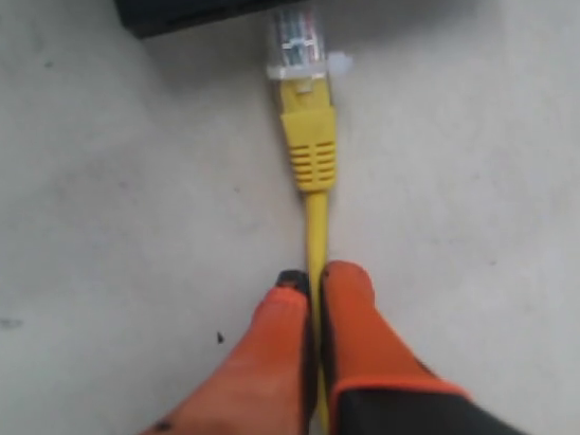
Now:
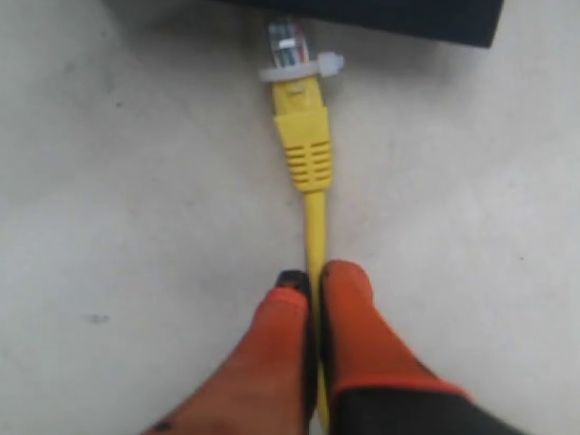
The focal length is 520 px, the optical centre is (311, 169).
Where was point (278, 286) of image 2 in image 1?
on the gripper
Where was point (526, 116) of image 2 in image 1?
[486, 105]
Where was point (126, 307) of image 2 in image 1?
[44, 309]
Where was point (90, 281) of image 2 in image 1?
[3, 274]
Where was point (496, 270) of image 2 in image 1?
[467, 276]
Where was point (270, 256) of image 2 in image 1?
[215, 251]
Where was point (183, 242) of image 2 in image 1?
[115, 231]
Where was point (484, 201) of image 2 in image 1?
[448, 196]
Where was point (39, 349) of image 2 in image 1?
out of view
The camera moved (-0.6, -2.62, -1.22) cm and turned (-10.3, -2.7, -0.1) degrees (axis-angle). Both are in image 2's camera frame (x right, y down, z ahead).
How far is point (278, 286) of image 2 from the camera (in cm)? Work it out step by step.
Same point in image 1: it moves with the camera, so can't triangulate
Depth ≈ 10.6 cm
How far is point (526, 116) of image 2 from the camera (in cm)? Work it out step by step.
Same point in image 1: (486, 105)
Lens distortion: small
With the camera's turn undone = (486, 105) rotated by (10.3, 2.7, 0.1) degrees = (522, 5)
Shift in y = 5 - 116 = -111 px
Pixels from centre = 5 - 169 = -164 px
Depth = (focal length · move down - pixels from centre · move ahead) / shift = (520 · (-2.62) - (-164) · (-1.22)) / (-111) = (-1362.4 - 200.08) / (-111) = -1562.48 / (-111) = 14.1 cm
